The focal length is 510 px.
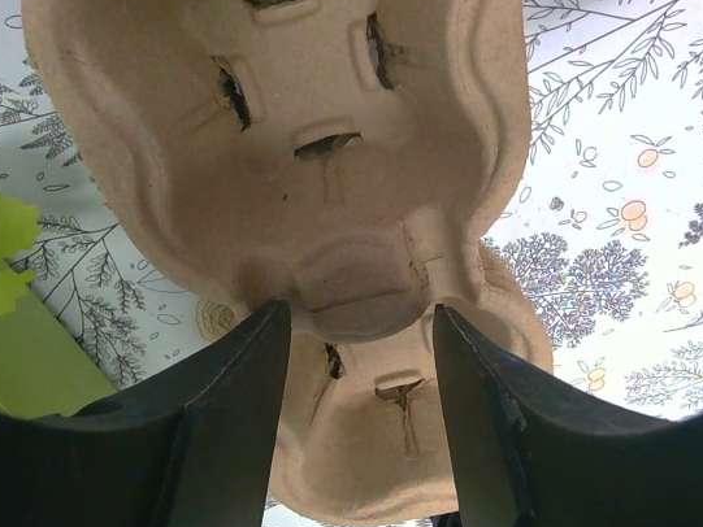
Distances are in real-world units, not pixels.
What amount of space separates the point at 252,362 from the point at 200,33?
97mm

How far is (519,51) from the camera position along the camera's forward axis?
113 mm

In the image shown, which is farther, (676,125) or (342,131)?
(676,125)

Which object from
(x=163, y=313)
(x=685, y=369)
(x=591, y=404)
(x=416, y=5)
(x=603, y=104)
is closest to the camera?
(x=591, y=404)

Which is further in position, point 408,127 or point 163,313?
point 163,313

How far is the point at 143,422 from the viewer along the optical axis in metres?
0.062

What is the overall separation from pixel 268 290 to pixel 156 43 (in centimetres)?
7.2

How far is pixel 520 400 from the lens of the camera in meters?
0.078

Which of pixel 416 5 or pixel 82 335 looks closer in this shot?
pixel 416 5

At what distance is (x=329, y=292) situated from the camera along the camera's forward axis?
0.147m

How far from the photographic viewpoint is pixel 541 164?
0.204 meters

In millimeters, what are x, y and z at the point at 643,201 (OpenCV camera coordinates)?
(128, -27, 217)

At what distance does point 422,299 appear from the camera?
0.486ft

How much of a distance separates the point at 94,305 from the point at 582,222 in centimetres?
21.3

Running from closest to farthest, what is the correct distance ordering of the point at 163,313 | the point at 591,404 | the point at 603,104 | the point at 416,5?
the point at 591,404 < the point at 416,5 < the point at 603,104 < the point at 163,313

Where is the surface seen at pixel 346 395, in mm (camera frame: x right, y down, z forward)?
(-2, 51, 199)

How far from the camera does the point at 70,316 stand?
0.218m

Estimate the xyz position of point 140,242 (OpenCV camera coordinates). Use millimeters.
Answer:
(-55, -6, 133)

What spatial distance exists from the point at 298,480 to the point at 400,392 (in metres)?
0.052

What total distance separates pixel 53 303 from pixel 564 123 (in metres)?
0.221

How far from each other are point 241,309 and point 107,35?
76mm

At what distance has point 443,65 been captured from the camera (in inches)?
4.71

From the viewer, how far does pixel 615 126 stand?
19.9 cm
